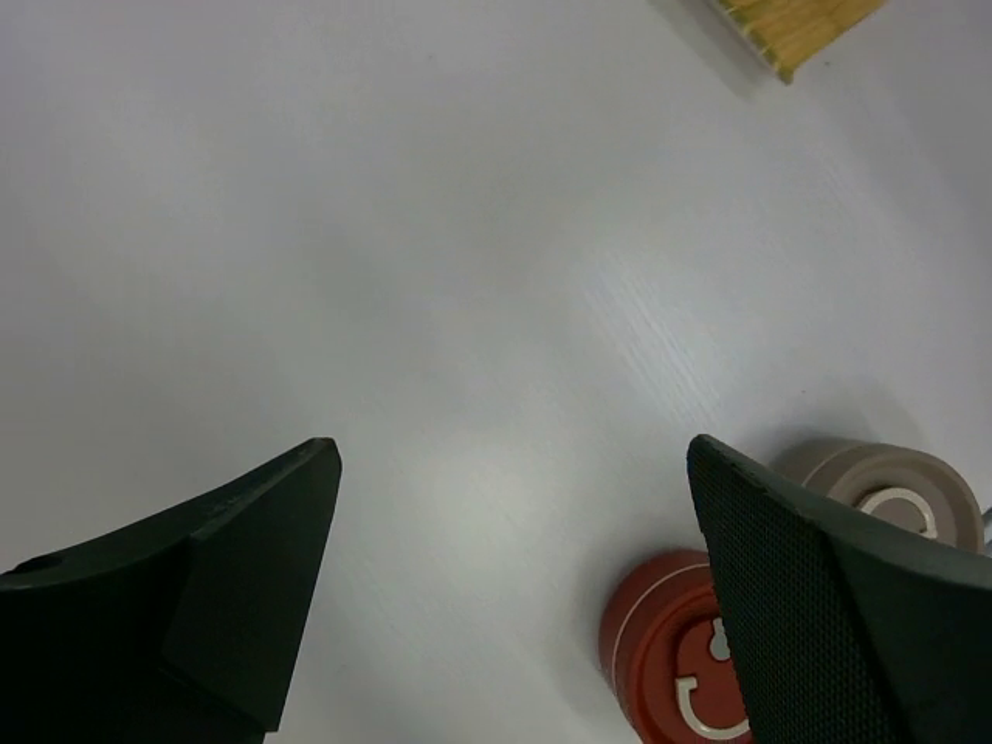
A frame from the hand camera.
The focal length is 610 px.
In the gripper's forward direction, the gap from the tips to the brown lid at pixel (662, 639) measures 0.8 inches.
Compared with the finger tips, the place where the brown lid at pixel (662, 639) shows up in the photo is lower.
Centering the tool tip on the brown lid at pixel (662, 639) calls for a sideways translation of 3.4 inches right.
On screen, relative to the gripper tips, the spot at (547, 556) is lower.
